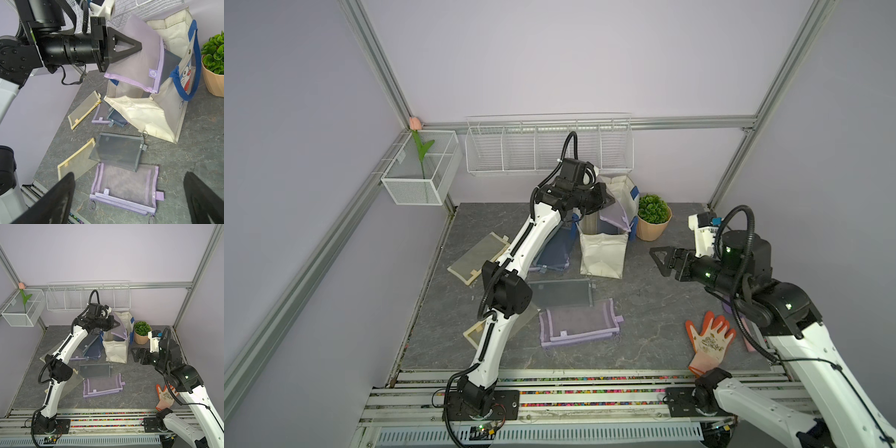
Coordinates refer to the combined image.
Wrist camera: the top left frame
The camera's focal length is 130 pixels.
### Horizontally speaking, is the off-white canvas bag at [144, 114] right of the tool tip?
Yep

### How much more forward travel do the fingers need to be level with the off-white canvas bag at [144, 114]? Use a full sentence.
The forward distance from the fingertips along the approach axis to the off-white canvas bag at [144, 114] is 27 centimeters.

